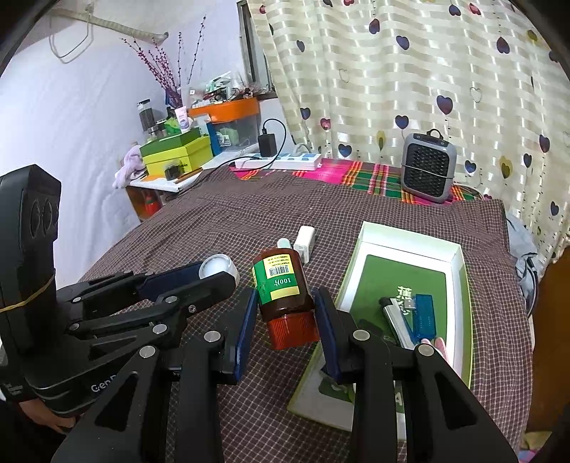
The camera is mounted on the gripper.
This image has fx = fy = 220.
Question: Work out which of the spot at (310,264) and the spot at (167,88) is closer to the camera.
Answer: the spot at (310,264)

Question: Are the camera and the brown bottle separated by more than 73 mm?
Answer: yes

